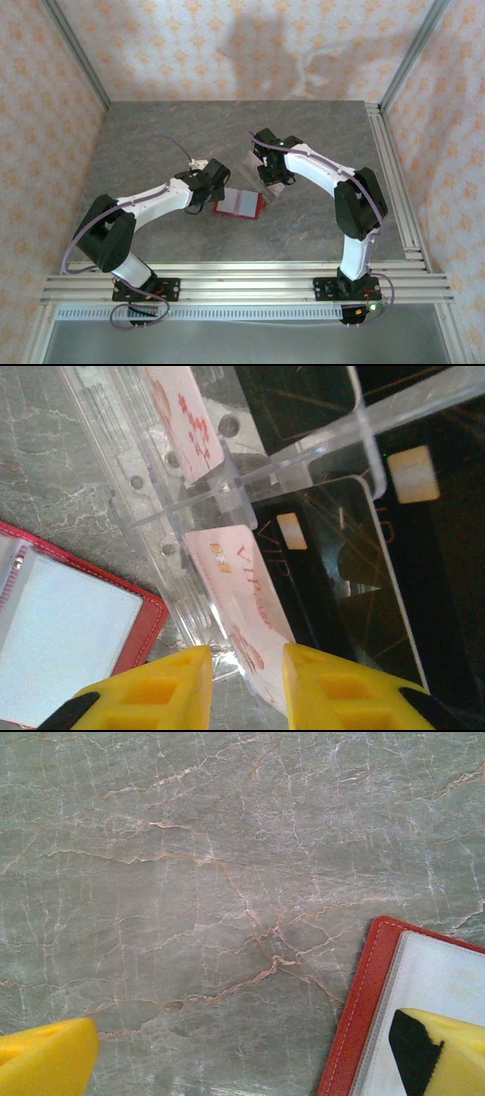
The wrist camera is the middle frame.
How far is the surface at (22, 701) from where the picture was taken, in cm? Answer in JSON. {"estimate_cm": 16.3}
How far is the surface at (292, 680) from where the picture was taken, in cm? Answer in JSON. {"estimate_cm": 7.9}
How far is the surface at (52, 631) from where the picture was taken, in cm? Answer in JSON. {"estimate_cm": 15.7}
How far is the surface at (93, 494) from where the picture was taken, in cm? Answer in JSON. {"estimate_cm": 14.6}
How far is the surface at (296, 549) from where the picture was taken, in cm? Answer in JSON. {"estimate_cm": 8.6}
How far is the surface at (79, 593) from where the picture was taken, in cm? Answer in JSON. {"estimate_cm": 15.3}
